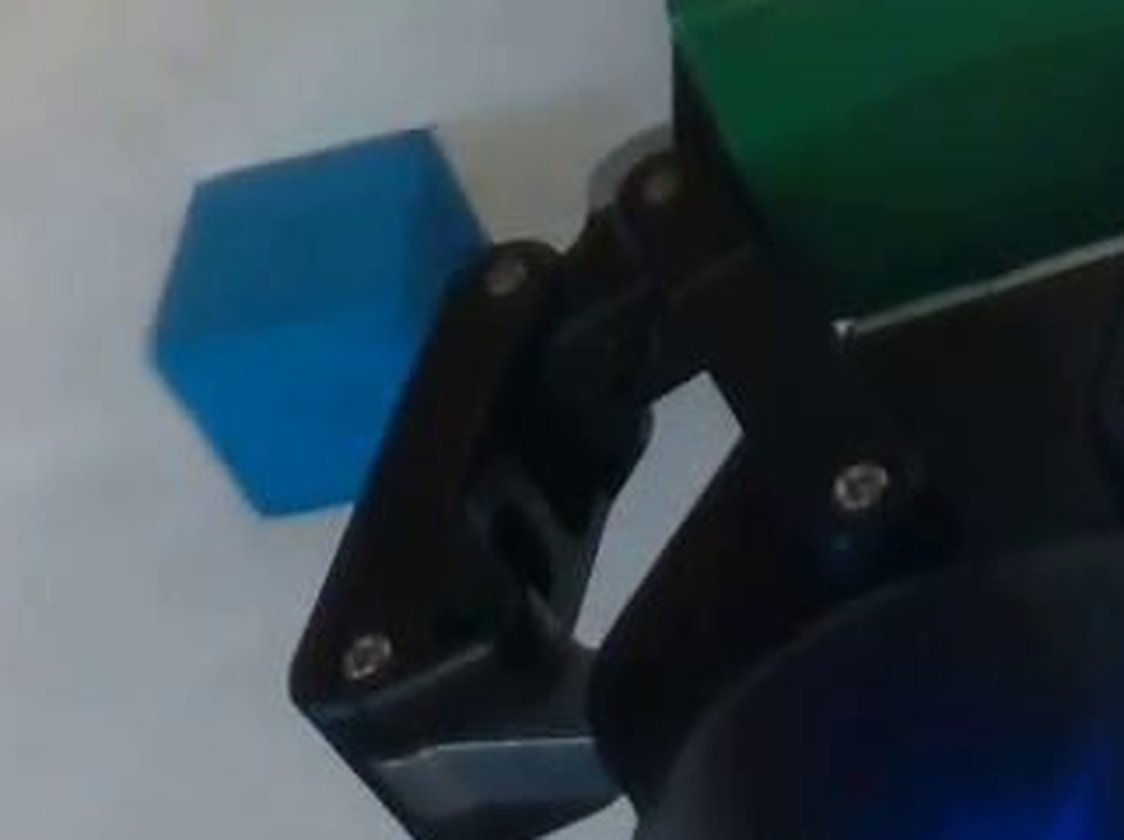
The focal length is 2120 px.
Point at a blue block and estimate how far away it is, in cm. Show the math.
Pixel: (316, 264)
Opposite edges: (221, 452), (378, 139)
Size in pixels = √((378 - 221)² + (452 - 139)²) = 350 px
Actual size ≈ 6.6 cm
Depth = focal length × actual size / size in pixels = 2120 × 6.6 / 350 = 40.0 cm
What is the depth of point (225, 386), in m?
0.386
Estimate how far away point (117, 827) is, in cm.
57.5
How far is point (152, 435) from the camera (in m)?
0.469
